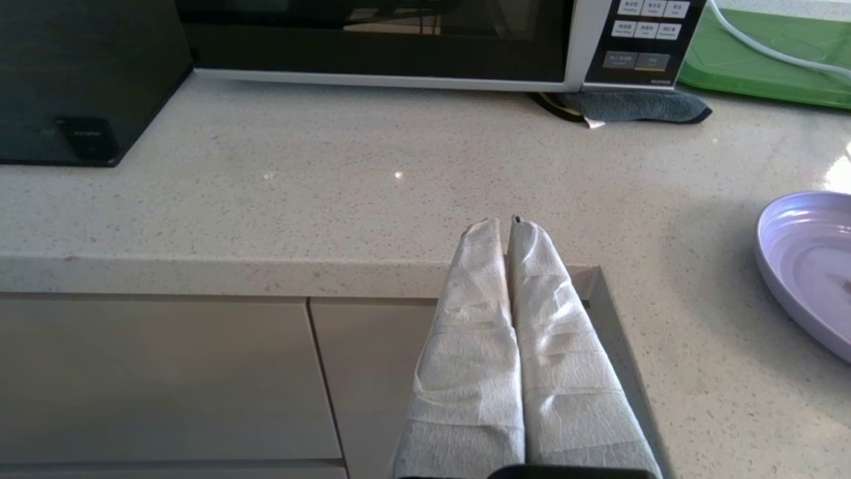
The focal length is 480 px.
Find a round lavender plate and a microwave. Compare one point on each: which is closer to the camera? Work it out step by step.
Round lavender plate: at (829, 235), depth ≈ 39.0 cm
Microwave: at (498, 41), depth ≈ 45.6 cm
Depths: 39.0 < 45.6
Closer to the camera: round lavender plate
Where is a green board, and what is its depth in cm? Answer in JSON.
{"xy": [723, 67], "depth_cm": 58.0}
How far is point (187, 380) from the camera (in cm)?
45.2
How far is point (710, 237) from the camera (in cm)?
38.8
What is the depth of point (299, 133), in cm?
45.3
